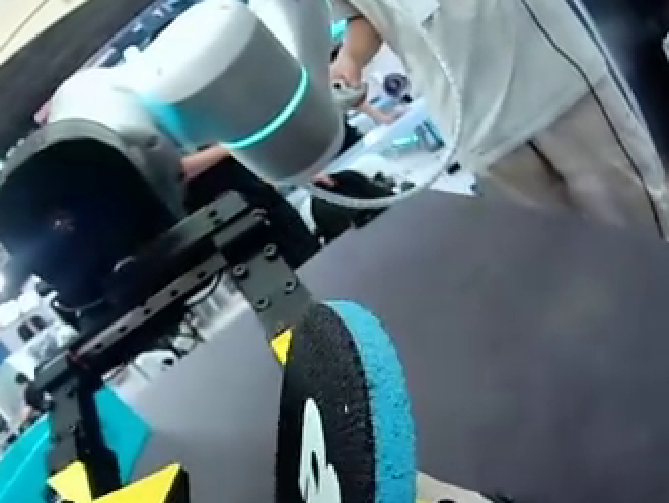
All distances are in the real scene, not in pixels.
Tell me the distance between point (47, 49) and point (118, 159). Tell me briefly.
637.0 centimetres or so.
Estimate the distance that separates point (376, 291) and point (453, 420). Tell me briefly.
My estimate is 29.1 centimetres.
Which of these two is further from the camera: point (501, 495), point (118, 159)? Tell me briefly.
It would be point (501, 495).
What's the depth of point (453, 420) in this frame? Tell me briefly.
About 27.2 centimetres.
